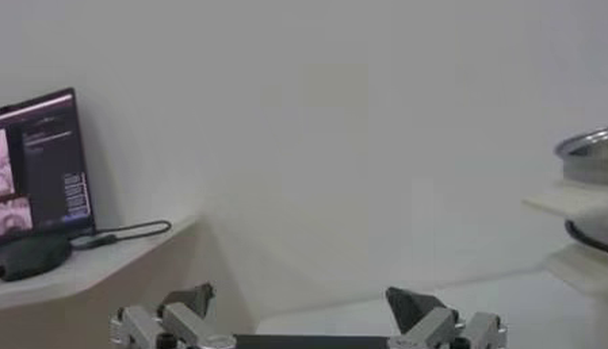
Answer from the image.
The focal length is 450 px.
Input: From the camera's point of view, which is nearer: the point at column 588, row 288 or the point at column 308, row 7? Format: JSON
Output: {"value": "point at column 588, row 288"}
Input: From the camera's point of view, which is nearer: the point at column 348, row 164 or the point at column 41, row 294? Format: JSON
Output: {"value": "point at column 41, row 294"}
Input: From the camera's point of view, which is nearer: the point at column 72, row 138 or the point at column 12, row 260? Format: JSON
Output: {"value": "point at column 12, row 260"}
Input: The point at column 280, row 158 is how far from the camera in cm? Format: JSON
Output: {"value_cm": 73.3}
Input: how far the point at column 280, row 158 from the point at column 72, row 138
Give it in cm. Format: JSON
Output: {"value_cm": 36.3}
